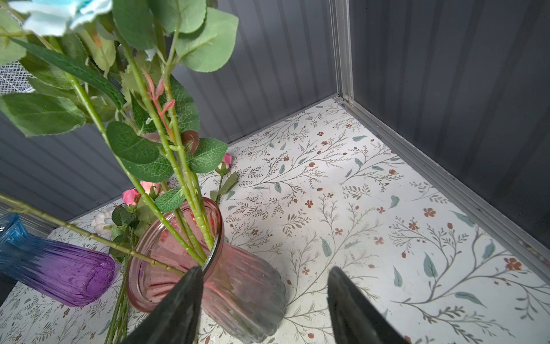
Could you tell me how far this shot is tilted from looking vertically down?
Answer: About 46°
